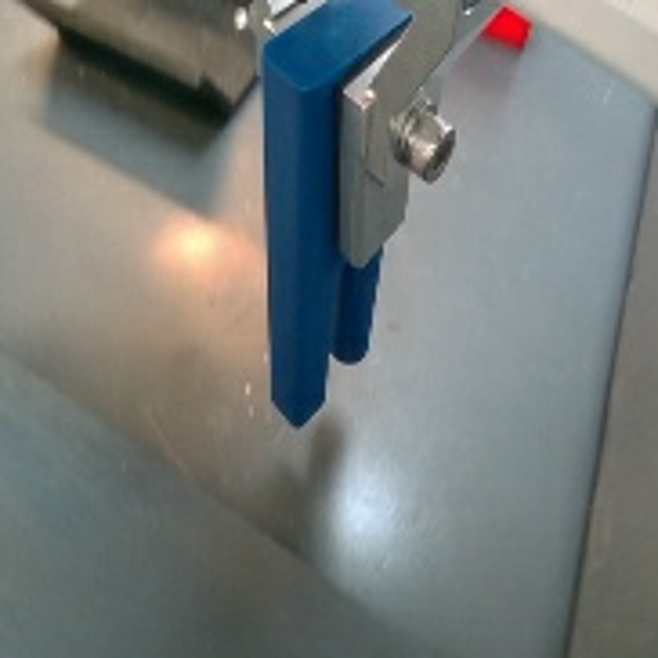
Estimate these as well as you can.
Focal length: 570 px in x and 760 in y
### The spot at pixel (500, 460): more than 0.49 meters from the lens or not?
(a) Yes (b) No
b

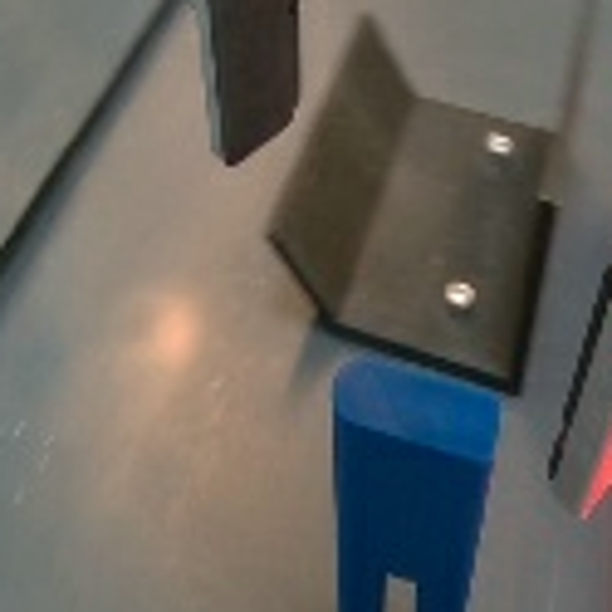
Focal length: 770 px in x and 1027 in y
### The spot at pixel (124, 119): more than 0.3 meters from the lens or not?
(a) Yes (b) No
a

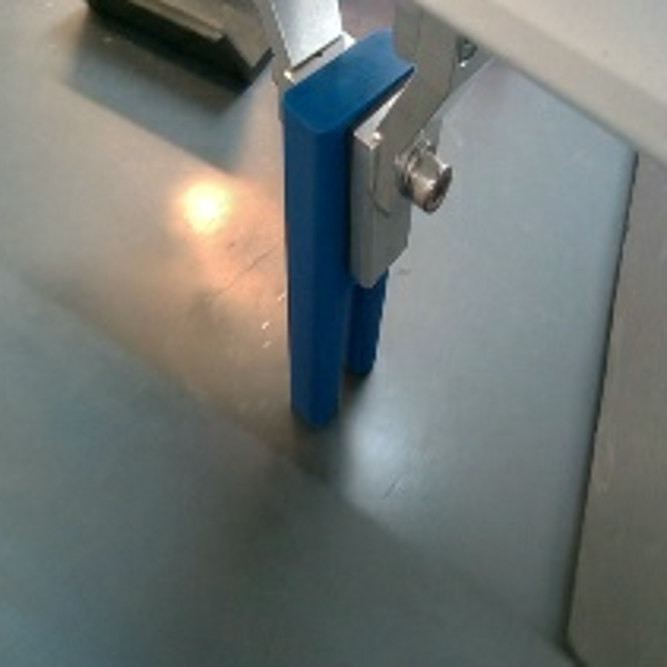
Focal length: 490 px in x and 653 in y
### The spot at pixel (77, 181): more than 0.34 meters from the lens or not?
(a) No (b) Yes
a

